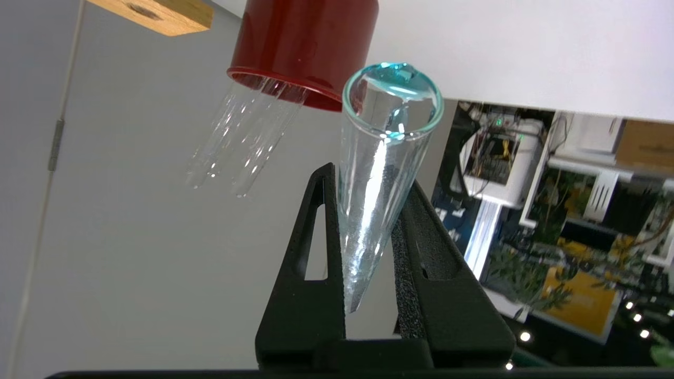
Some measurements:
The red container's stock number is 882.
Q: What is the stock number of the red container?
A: 882
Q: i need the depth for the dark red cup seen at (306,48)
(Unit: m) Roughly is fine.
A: About 0.2 metres from the camera.
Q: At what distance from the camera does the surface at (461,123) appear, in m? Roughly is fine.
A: Roughly 2.6 metres from the viewpoint.
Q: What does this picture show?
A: A black gripper holds a clear tube against a grey surface, with a red cup containing more clear tubes nearby and a cluttered room in the background.
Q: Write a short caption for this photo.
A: A robot gripper grasping a clear tube near a red cup.
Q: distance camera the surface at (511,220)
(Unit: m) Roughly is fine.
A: Estimated at 2.7 metres.
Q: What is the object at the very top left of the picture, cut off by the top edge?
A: A piece of light wood with a hole
